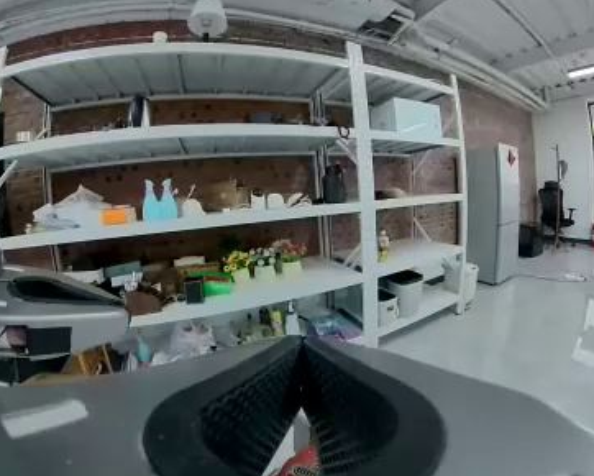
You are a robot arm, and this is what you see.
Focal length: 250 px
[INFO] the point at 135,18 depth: 4.0 feet
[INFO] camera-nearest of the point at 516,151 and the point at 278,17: the point at 278,17
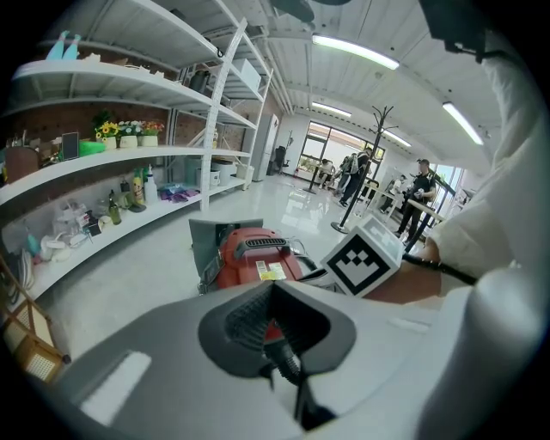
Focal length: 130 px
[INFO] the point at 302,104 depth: 12.2 feet
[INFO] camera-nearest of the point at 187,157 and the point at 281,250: the point at 281,250
